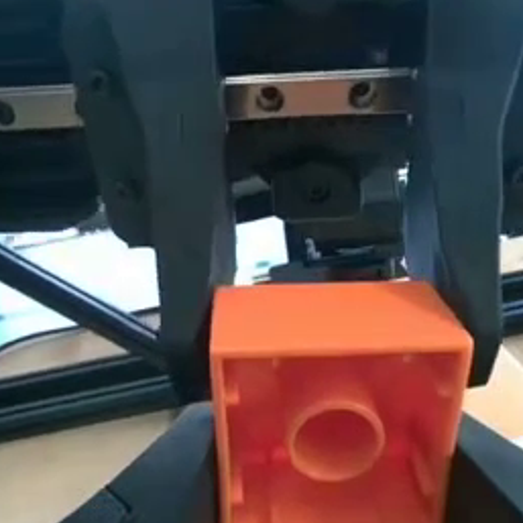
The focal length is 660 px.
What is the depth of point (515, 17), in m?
0.101
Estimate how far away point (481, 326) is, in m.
0.095
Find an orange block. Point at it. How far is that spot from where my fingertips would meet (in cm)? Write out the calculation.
Where the fingertips would meet: at (318, 431), depth ≈ 10.9 cm
Orange block: at (338, 357), depth ≈ 8.3 cm
Ahead = object depth − fingertip depth = 8.3 − 10.9 = -2.6 cm
Right of the fingertips ≈ 0.0 cm
Down from the fingertips ≈ -1.4 cm
Total distance = √(ahead² + right² + down²) = √((-2.6)² + 0.0² + (-1.4)²) = 3.0 cm
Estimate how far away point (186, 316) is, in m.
0.103
